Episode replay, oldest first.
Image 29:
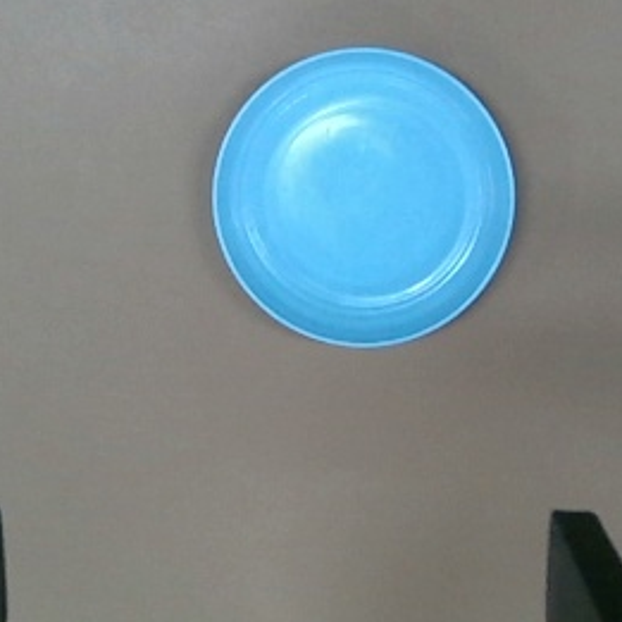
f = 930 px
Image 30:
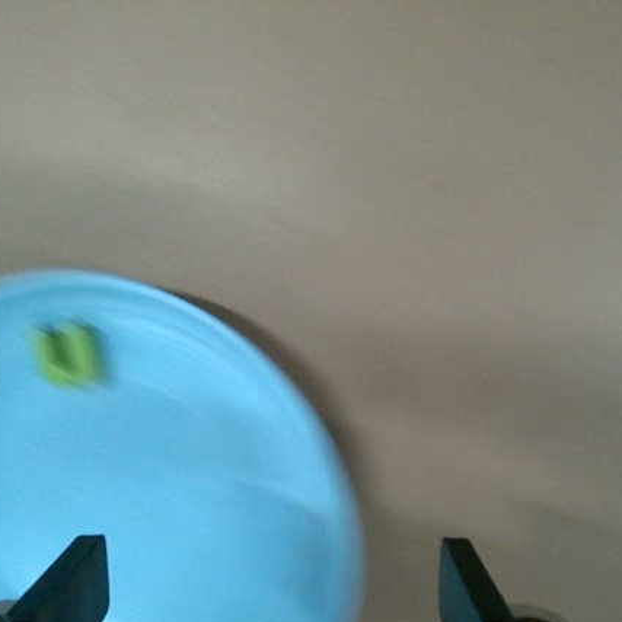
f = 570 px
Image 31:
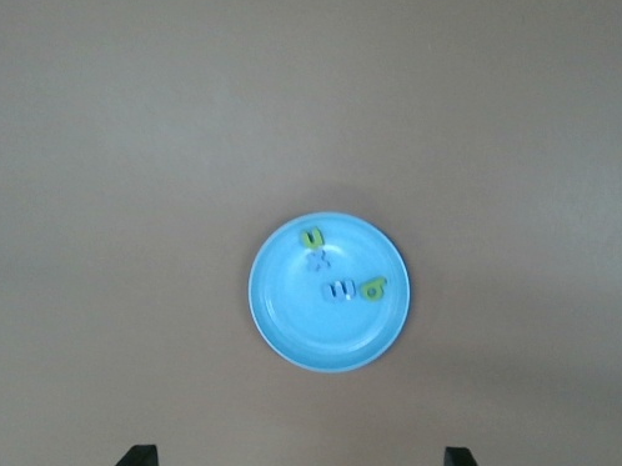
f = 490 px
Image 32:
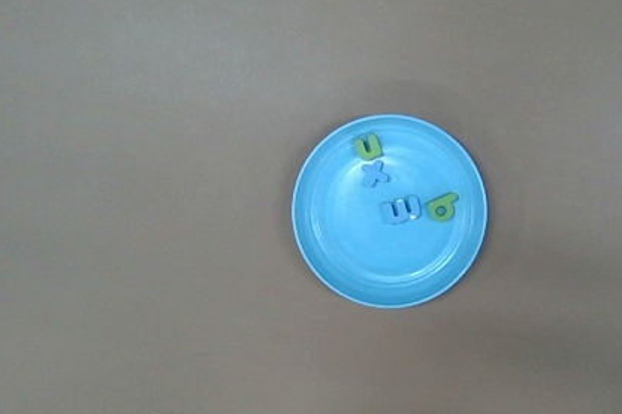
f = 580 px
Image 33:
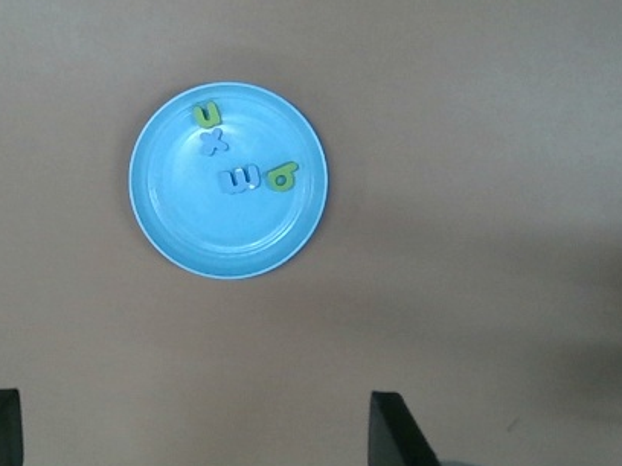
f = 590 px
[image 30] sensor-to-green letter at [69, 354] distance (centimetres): 21
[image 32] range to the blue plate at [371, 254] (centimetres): 62
